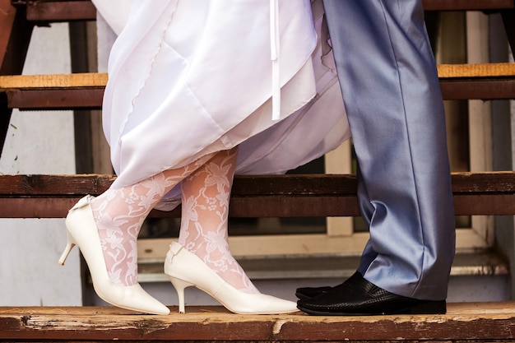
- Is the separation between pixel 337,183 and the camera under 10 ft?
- yes
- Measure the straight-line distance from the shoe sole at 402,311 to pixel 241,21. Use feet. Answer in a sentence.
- My estimate is 2 ft.
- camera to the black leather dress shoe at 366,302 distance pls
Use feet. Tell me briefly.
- Estimated at 6 ft.
